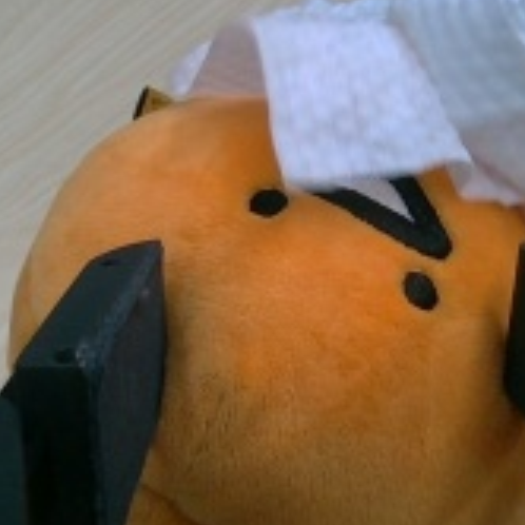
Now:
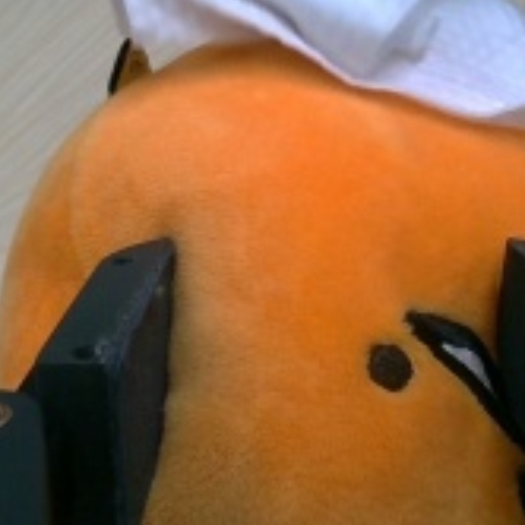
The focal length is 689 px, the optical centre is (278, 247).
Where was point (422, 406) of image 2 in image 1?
out of view
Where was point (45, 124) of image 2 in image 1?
[100, 106]
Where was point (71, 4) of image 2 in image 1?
out of view
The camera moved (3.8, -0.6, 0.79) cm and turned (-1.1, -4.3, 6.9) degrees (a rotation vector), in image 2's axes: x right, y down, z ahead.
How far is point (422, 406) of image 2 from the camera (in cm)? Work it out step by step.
Match in image 1: out of view, so can't triangulate
Depth by eye ~ 8.7 cm
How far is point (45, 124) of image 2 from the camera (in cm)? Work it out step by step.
Match in image 1: (100, 106)
Lens distortion: small
Corrected for the turn = (100, 106) rotated by (1.1, 4.3, -6.9) degrees = (137, 114)
Parallax in x = 137 - 45 = 92 px
Pixels from centre = 137 - 278 = -141 px
Depth = (focal length * move right - pixels from centre * move ahead) / parallax = (689 * 3.8 - (-141) * 0.79) / 92 = (2618.2 - (-111.39)) / 92 = 2729.59 / 92 = 29.7 cm
